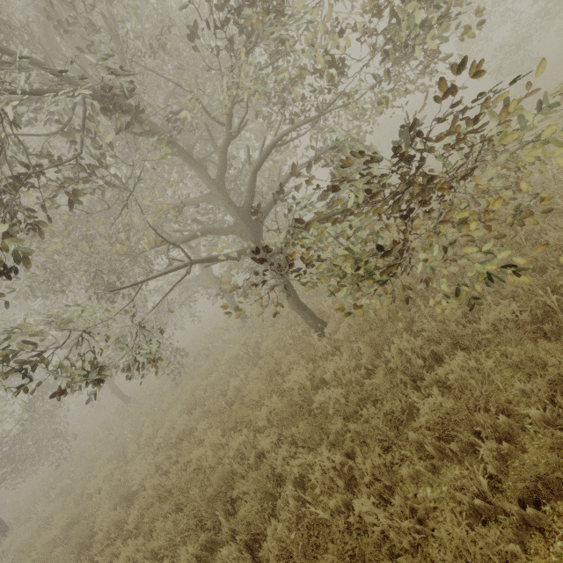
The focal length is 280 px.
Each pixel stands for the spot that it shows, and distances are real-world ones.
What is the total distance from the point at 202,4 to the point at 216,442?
1129 cm

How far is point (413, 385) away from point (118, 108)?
20.9ft

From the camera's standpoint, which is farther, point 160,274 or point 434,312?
point 160,274

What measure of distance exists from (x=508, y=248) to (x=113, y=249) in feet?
16.7

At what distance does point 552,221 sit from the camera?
4.98m

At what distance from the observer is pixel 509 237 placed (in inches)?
185

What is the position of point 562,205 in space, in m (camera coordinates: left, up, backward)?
(-4.30, 1.16, -4.31)

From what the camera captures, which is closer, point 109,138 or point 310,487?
point 109,138

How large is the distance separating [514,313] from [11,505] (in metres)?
24.4

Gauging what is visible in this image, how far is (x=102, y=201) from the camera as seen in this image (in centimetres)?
897

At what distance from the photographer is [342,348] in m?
5.60

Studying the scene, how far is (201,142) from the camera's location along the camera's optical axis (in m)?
9.56

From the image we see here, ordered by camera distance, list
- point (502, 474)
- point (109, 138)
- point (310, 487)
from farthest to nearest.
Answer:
1. point (310, 487)
2. point (109, 138)
3. point (502, 474)

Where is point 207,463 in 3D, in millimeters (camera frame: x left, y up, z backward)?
(1513, -3698, -5730)

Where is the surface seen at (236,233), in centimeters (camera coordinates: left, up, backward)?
(106, 112, -657)

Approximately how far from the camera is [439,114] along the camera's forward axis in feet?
82.4

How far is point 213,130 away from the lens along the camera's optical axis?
9281mm

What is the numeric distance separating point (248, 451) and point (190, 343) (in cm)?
1413

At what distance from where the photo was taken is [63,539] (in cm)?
782

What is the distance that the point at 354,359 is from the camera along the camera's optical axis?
529 cm

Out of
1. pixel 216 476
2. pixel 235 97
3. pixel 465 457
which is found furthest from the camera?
pixel 235 97

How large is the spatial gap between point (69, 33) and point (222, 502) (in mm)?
8944

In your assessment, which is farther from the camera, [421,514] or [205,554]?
[205,554]
